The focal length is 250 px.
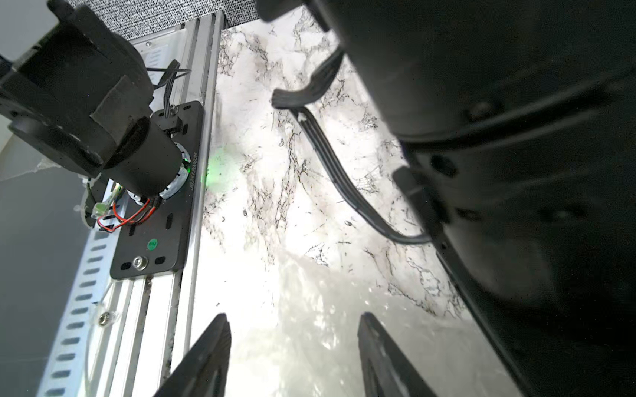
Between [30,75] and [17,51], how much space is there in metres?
0.012

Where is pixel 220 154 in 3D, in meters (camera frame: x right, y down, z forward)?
(-0.116, -0.049, 0.283)

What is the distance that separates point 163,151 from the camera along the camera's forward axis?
0.231m

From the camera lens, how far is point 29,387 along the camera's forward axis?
0.639 feet

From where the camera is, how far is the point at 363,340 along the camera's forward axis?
9.6cm

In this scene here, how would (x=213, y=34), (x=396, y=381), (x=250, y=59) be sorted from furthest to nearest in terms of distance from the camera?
(x=213, y=34), (x=250, y=59), (x=396, y=381)

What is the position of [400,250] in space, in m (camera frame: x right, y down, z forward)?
(0.063, 0.037, 0.204)

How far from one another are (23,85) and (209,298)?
17.9cm

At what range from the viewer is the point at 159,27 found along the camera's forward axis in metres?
0.441

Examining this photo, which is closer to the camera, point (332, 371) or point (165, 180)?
point (332, 371)

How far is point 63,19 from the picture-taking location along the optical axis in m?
0.133

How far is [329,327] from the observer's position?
185 millimetres

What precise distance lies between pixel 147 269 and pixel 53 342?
0.103 m

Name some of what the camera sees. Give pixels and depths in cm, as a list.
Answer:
- wrap (317,342): 18.2 cm

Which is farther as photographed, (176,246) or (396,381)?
(176,246)

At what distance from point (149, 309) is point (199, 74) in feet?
1.027

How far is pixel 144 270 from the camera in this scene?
0.218 meters

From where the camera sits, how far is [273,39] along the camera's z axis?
0.375 meters
